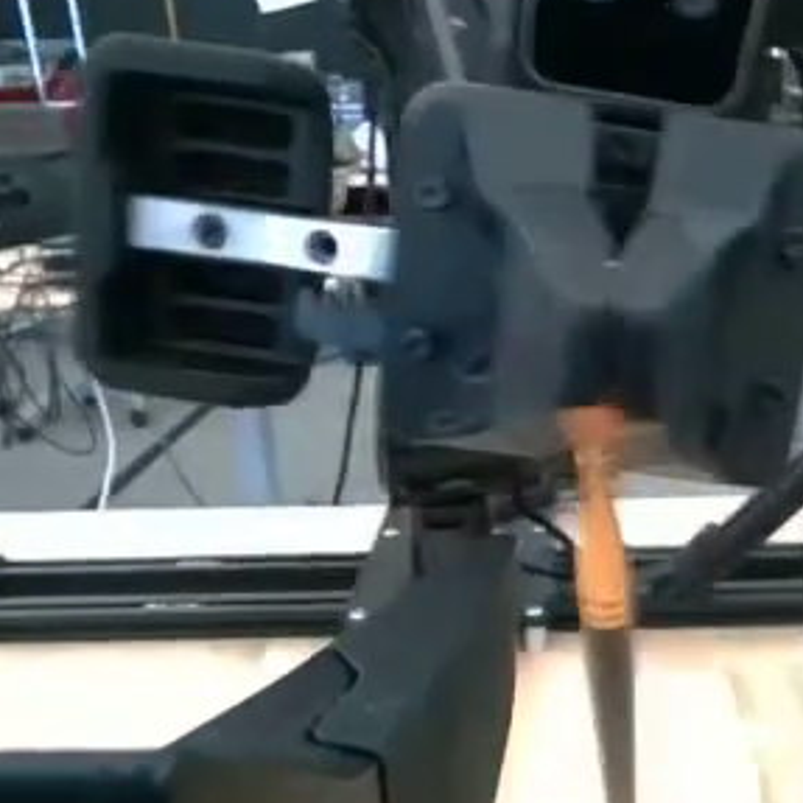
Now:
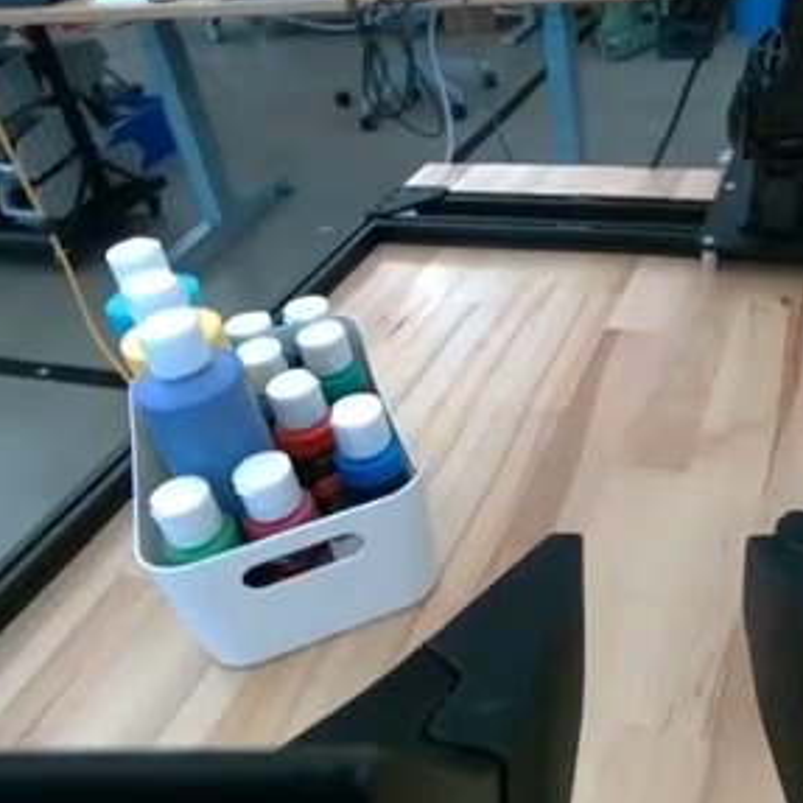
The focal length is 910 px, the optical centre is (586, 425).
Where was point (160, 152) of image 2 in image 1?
out of view
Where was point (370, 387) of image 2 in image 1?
out of view
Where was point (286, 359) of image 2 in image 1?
out of view
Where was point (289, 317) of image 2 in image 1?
out of view
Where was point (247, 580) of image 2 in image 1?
out of view
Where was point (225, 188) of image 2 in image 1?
out of view
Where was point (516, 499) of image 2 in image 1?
out of view
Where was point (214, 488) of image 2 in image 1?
out of view
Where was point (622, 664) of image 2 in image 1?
out of view
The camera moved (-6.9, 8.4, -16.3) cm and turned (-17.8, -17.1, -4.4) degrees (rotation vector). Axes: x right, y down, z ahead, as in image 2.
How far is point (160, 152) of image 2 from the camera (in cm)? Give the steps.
In image 1: out of view, so can't triangulate
Depth by eye ≈ 324.8 cm
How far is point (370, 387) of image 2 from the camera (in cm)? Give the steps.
In image 1: out of view, so can't triangulate
Depth by eye ≈ 53.6 cm
